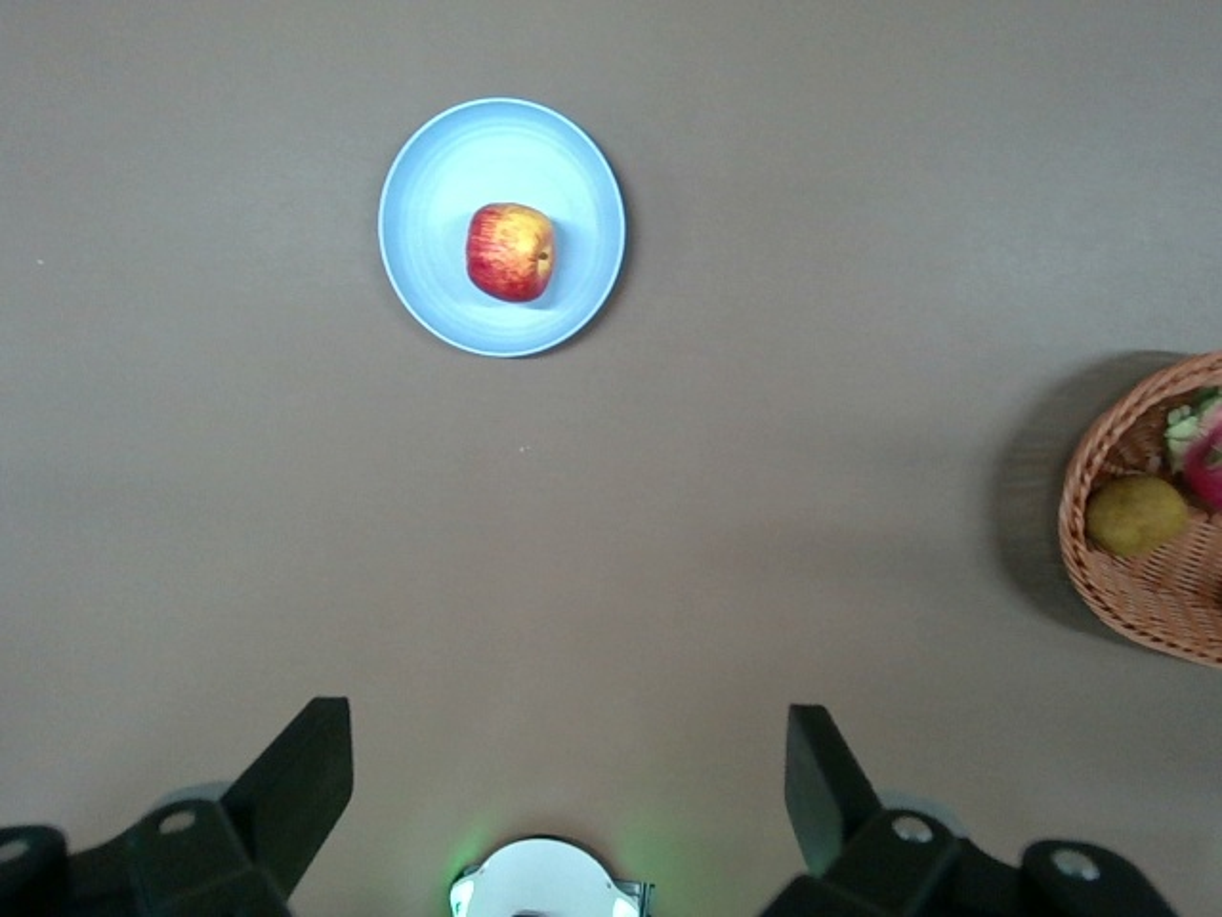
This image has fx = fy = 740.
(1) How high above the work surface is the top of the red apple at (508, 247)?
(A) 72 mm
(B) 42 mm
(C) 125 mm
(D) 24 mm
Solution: A
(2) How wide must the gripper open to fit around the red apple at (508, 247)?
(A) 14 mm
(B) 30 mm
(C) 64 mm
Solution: C
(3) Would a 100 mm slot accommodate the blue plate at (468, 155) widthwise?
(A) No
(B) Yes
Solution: A
